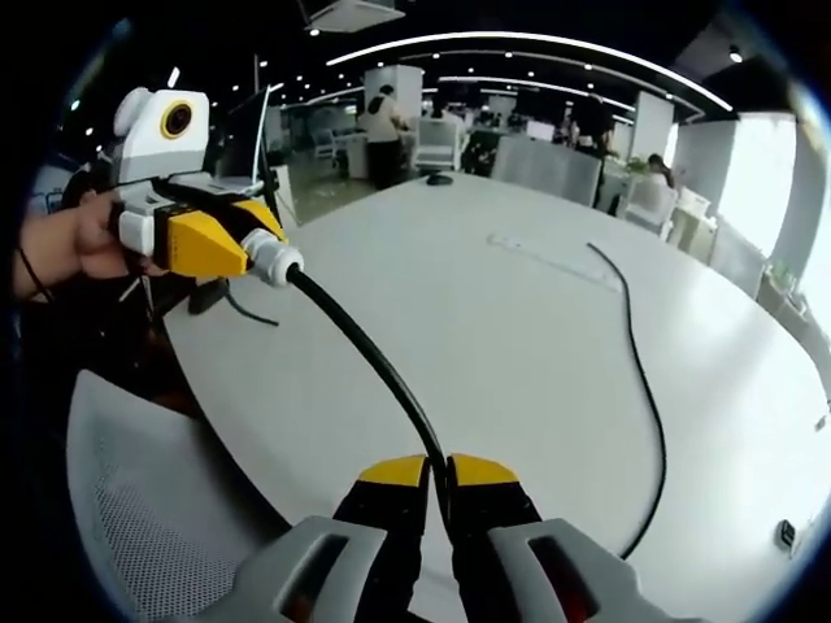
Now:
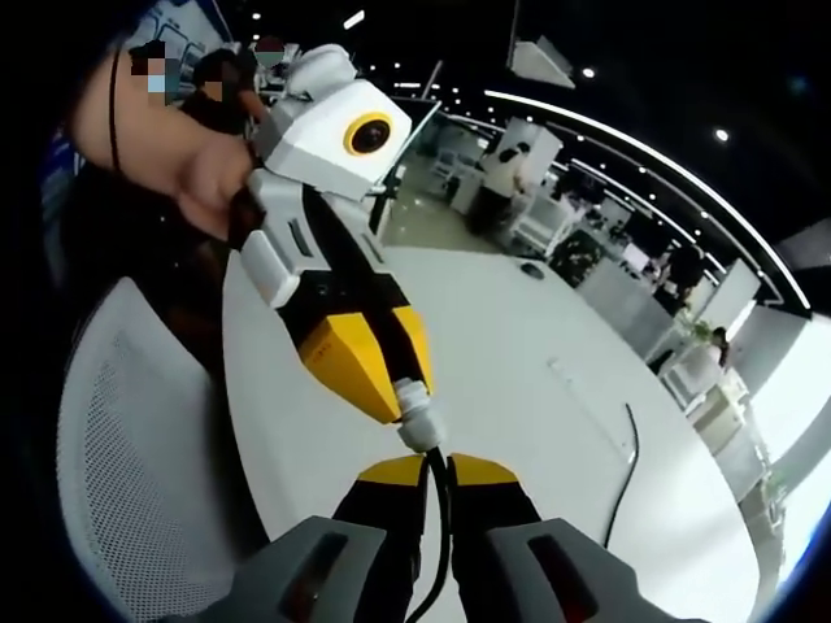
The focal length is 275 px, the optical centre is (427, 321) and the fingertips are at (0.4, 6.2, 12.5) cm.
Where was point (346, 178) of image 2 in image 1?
[176, 157]
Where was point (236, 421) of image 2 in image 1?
[222, 434]
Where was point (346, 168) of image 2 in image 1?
[173, 150]
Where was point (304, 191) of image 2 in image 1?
[152, 182]
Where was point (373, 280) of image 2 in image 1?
[215, 199]
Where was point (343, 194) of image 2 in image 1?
[181, 170]
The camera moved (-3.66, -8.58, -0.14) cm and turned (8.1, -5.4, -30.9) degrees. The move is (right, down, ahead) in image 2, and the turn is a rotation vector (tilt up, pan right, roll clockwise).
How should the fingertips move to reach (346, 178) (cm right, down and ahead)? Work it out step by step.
Match in image 1: (176, 157)
Lens distortion: too large to triangulate
Depth ~ 13.9 cm
Right of the camera ~ -4.8 cm
Down from the camera ~ -8.3 cm
Offset = (right, down, depth) - fingertips = (-4.8, -8.3, 13.9) - (0.4, 6.2, 12.5) = (-5.2, -14.5, 1.4) cm
Between the fingers? no
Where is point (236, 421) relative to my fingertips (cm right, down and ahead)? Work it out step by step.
Match in image 1: (222, 434)
Lens distortion: too large to triangulate
Depth ~ 24.2 cm
Right of the camera ~ -21.7 cm
Down from the camera ~ 11.3 cm
Offset = (right, down, depth) - fingertips = (-21.7, 11.3, 24.2) - (0.4, 6.2, 12.5) = (-22.1, 5.1, 11.7) cm
Between the fingers? no
